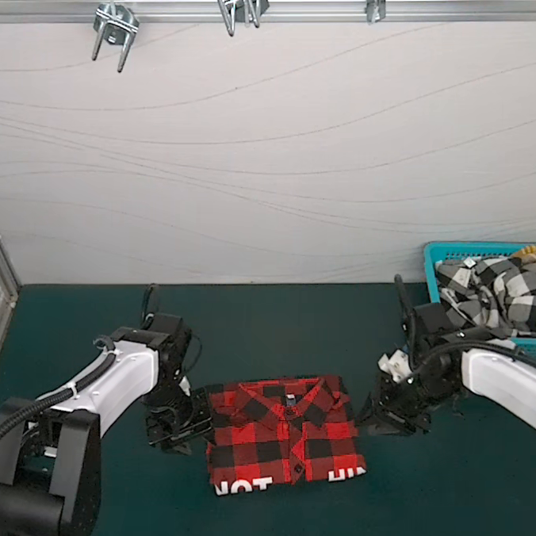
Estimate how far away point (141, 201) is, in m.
1.095
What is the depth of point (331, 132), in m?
1.007
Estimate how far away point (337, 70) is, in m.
0.913
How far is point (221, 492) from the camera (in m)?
0.926
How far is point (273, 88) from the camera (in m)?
0.942
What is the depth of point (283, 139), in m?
1.015
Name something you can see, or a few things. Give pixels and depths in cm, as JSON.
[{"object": "red black plaid shirt", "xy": [261, 434], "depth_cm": 95.7}, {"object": "aluminium crossbar rail", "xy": [336, 5], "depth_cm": 81.2}, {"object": "metal hook ring", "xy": [376, 13], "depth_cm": 80.5}, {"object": "black white plaid shirt", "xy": [530, 294], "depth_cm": 106.7}]
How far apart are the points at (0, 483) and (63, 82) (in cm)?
68.5
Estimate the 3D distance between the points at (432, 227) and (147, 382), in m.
0.735
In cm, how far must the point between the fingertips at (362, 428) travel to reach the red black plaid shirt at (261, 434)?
16.6
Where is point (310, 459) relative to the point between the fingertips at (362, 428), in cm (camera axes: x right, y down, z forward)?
-8.4, 4.9, -0.2
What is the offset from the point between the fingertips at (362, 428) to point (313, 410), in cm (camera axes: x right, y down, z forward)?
-7.4, -2.1, 6.9
